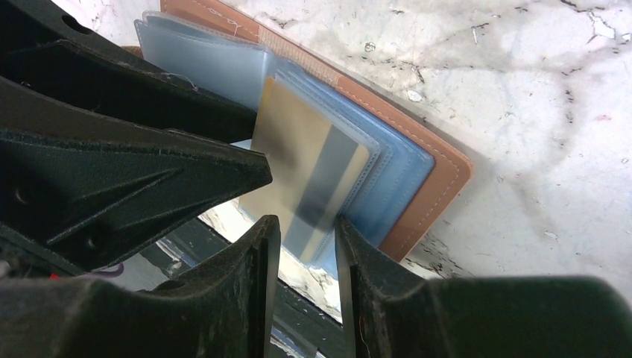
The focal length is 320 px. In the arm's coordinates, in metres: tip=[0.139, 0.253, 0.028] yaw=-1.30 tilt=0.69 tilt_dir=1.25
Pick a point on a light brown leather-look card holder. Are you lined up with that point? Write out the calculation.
Light brown leather-look card holder: pixel (229, 22)
Spot straight below the gripper: (316, 213)
Offset right in the picture ~ -0.049 m
Offset up in the picture ~ 0.081 m
Picture right, in the arm's axes = (cos(yaw), sin(yaw)) = (cos(-1.30), sin(-1.30)) = (0.267, -0.964)
Picture up, in the arm's axes = (-sin(yaw), cos(yaw)) = (0.964, 0.267)
Move = offset right * picture right + offset up * picture up = -0.049 * (0.267, -0.964) + 0.081 * (0.964, 0.267) = (0.065, 0.069) m
Goal = tip + move = (0.139, 0.253) + (0.065, 0.069) = (0.204, 0.322) m
Length of the move = sqrt(0.065**2 + 0.069**2) = 0.095 m
Lined up (within 0.02 m)? 0.095 >= 0.02, so no
